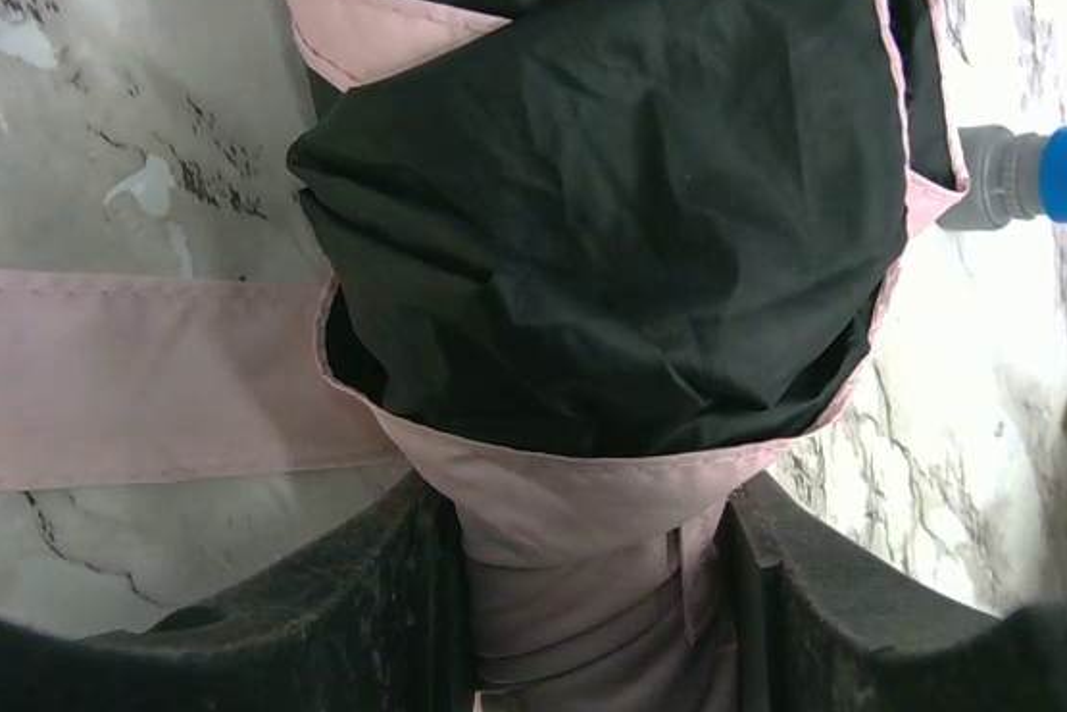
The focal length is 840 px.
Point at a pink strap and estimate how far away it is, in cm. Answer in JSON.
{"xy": [8, 381], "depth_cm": 10.7}
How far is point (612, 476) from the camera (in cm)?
9.6
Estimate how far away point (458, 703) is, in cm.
10.3
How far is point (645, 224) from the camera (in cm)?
8.5
